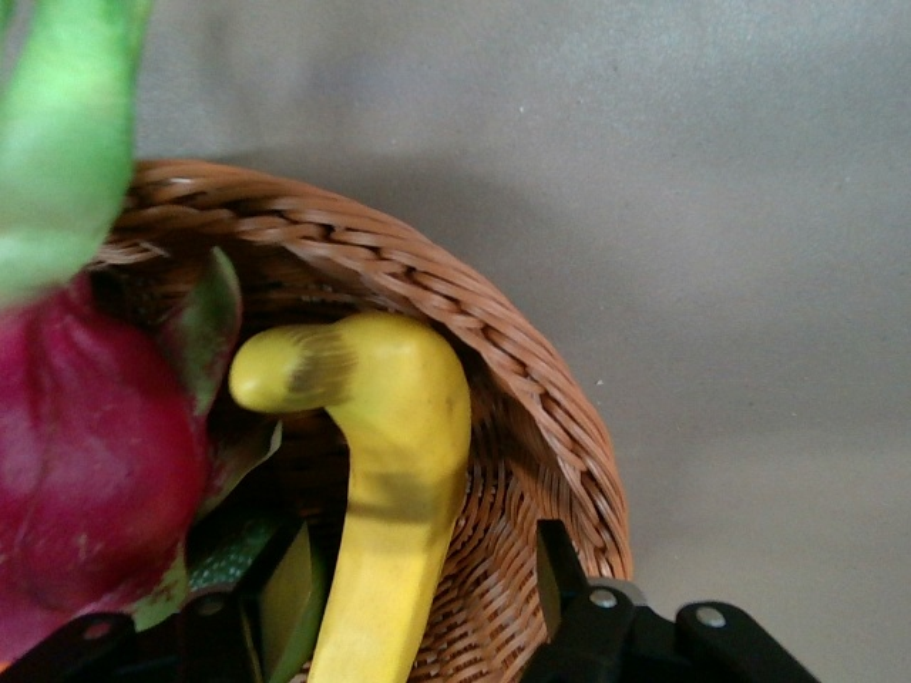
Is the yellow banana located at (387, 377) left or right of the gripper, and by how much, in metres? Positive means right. -0.007
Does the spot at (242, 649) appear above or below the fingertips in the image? below
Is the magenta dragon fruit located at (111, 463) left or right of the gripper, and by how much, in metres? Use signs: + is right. -0.070
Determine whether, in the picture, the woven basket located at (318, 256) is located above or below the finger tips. above
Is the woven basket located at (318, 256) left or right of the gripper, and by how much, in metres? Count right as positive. -0.026
